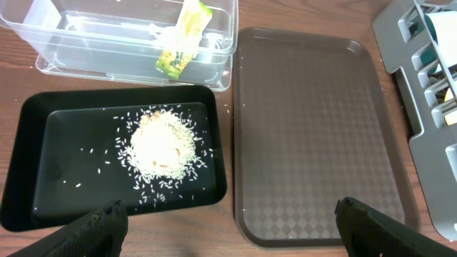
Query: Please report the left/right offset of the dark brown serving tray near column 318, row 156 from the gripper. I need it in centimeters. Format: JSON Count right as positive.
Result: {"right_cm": 15.1}
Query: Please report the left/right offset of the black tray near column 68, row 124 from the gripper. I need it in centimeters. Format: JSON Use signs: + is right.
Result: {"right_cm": -25.0}
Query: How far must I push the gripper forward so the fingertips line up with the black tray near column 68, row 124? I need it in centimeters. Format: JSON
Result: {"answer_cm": 25.1}
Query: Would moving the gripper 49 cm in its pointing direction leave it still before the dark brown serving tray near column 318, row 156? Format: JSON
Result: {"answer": false}
